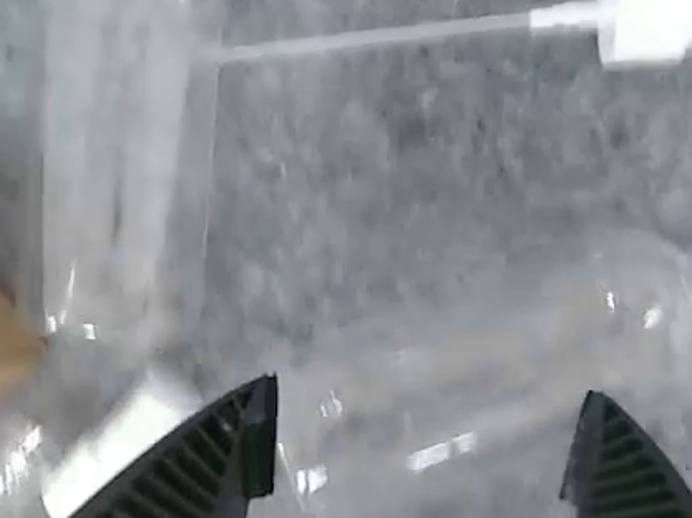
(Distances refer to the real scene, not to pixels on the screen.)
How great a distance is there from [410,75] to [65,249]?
0.103 meters

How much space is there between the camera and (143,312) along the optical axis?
0.202 metres

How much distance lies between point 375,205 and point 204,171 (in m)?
0.046

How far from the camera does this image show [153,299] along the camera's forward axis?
201mm

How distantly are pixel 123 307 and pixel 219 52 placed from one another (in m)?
0.072

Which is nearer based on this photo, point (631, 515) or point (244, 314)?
point (631, 515)

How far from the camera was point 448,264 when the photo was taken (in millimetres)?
190

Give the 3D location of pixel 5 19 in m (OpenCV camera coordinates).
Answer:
(-0.091, -0.064, 0.202)

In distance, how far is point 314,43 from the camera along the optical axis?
0.192 meters

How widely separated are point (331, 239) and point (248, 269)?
0.92 inches

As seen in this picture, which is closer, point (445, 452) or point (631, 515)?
point (631, 515)

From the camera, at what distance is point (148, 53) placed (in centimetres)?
19.7

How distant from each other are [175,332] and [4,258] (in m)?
0.052

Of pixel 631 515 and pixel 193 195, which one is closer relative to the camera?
pixel 631 515

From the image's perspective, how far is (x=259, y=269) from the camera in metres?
0.197

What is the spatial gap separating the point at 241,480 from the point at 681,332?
0.120 m

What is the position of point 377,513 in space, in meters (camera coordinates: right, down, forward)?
(0.008, 0.067, 0.196)

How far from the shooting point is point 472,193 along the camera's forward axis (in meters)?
0.188

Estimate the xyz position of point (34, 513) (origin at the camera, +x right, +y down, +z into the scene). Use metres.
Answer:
(-0.087, 0.071, 0.208)

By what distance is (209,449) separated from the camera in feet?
0.370

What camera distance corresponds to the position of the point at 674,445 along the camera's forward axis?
18.5cm
